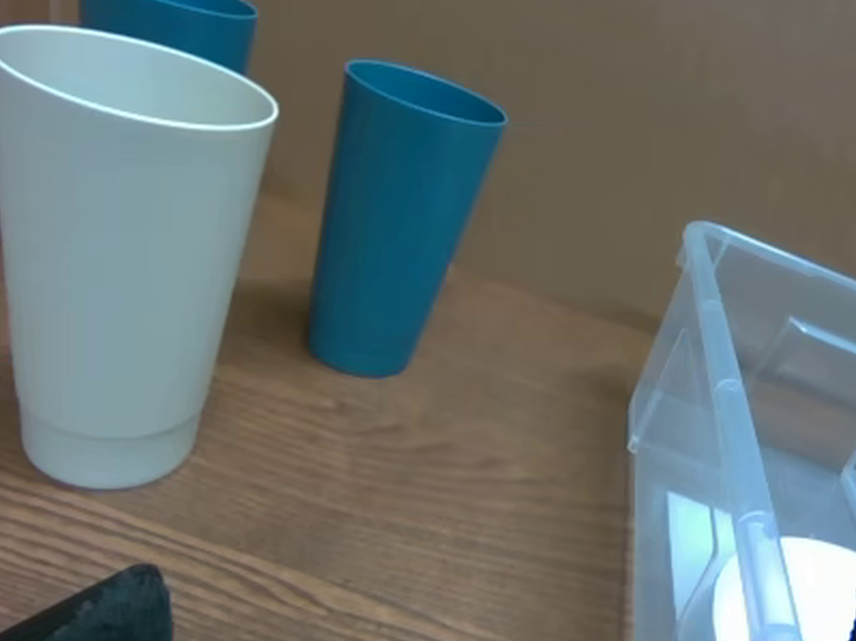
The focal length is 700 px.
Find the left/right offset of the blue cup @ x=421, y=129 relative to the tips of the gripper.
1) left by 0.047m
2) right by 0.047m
1
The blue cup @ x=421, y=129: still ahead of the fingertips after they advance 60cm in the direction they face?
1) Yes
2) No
2
